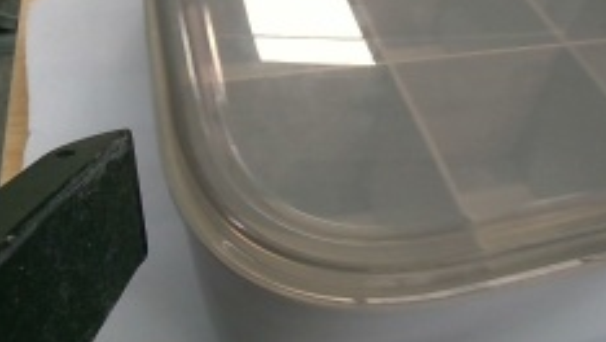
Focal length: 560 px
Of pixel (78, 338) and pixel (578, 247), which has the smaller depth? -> Pixel (78, 338)
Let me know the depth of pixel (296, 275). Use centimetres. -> Roughly 10.0 centimeters
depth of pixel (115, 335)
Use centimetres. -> Roughly 17.0 centimeters
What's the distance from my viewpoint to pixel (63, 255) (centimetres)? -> Roughly 7.5 centimeters
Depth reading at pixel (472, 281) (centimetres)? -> Roughly 10.0 centimeters
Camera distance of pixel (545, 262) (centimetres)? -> Roughly 10.3 centimeters
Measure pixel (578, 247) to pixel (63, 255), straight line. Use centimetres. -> Roughly 8.9 centimeters
